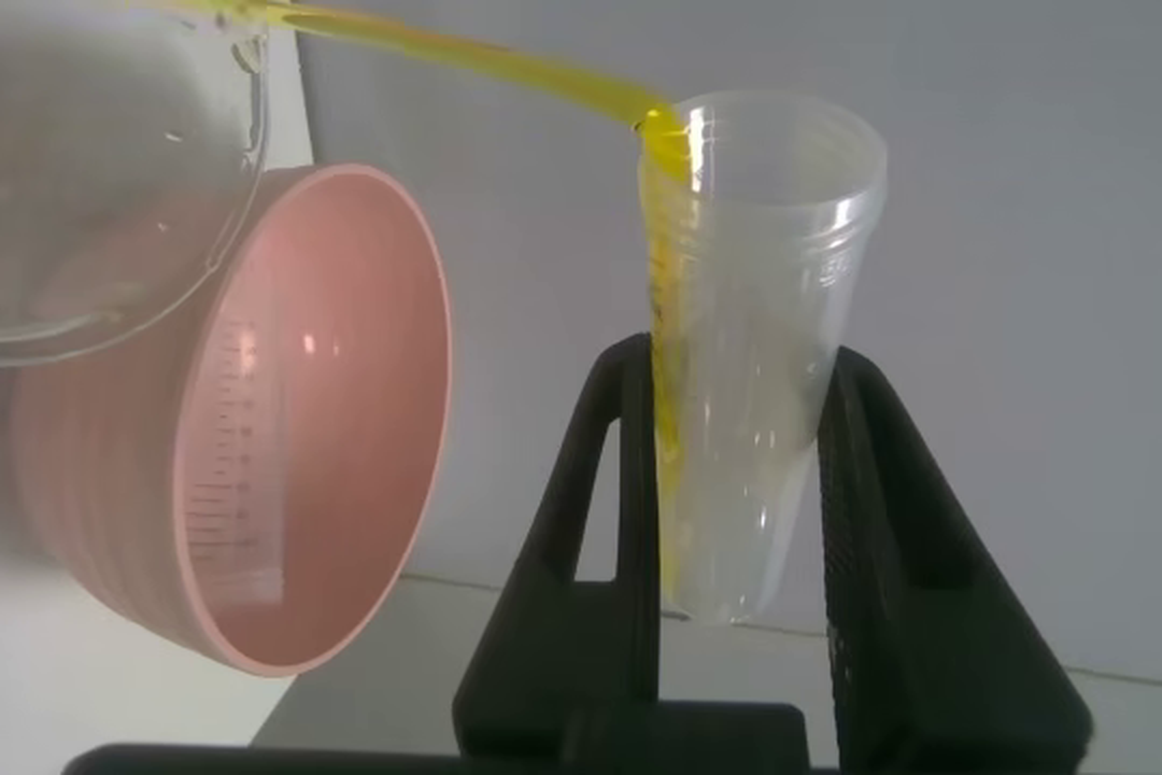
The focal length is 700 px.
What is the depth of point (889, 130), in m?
0.273
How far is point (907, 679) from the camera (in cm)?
6.9
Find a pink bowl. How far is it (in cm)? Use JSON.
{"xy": [343, 246], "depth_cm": 23.8}
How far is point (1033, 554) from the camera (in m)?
0.361
